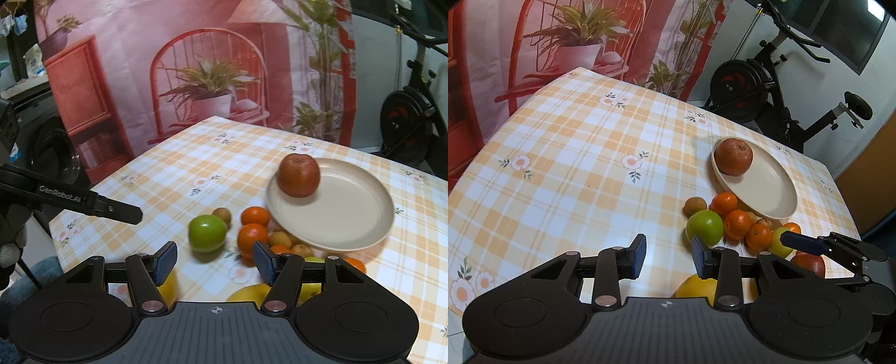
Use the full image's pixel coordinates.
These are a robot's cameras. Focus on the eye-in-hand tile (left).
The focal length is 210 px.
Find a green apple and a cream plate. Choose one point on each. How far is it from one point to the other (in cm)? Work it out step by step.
Green apple: at (207, 233), depth ≈ 23.2 cm
Cream plate: at (350, 224), depth ≈ 23.7 cm
Offset across the image ≈ 19.1 cm
Depth offset = 23.7 - 23.2 = 0.5 cm
Total distance = sqrt(offset across the image^2 + depth offset^2) = sqrt(19.1^2 + 0.5^2) = 19.1 cm
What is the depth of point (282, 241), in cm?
22.1
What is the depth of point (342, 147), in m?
0.402
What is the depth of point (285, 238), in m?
0.223
